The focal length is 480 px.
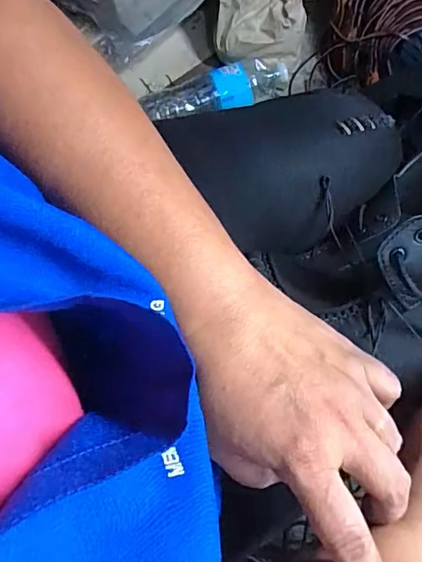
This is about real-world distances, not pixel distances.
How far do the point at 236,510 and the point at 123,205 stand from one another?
0.241 meters

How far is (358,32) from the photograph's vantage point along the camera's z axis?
0.719 m

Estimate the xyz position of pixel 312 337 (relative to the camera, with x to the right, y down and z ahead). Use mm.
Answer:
(52, 27, 249)

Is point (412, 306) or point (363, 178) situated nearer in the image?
point (412, 306)

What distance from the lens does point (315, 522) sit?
0.730 feet

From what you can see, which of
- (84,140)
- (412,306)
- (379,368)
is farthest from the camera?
(412,306)

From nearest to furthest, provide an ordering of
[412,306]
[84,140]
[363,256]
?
[84,140] → [412,306] → [363,256]

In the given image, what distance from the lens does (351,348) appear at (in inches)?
10.20

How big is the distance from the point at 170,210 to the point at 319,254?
6.80 inches

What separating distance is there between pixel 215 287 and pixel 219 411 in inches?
2.26

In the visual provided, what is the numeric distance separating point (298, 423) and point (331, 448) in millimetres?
18

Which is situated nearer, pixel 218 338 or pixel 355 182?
pixel 218 338

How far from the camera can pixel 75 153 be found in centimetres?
22.8

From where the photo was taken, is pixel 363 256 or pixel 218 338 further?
pixel 363 256

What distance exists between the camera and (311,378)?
0.234m

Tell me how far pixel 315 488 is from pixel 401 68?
0.718 m

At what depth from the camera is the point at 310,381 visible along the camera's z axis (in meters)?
0.233

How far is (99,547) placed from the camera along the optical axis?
16.3 cm

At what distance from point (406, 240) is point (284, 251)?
9.8 centimetres

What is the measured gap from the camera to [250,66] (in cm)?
75.1

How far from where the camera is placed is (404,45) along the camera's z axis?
28.05 inches

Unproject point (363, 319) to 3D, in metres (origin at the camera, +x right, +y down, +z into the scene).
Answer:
(0.099, 0.023, 0.314)

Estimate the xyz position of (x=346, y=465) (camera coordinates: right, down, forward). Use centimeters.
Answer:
(6.2, 8.3, 23.1)
